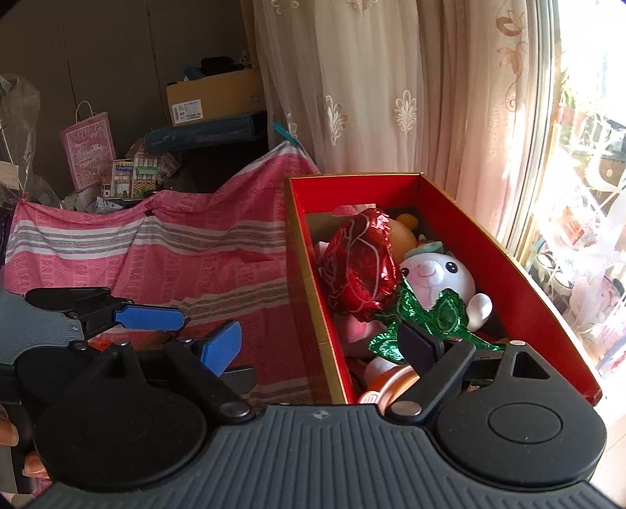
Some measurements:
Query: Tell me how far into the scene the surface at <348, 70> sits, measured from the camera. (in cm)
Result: 49.3 cm
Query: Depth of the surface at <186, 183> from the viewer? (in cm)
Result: 83.4 cm
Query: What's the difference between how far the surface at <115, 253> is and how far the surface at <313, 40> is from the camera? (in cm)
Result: 20.3 cm
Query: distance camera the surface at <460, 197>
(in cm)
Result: 70.4 cm
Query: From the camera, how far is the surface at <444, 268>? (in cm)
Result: 36.2 cm
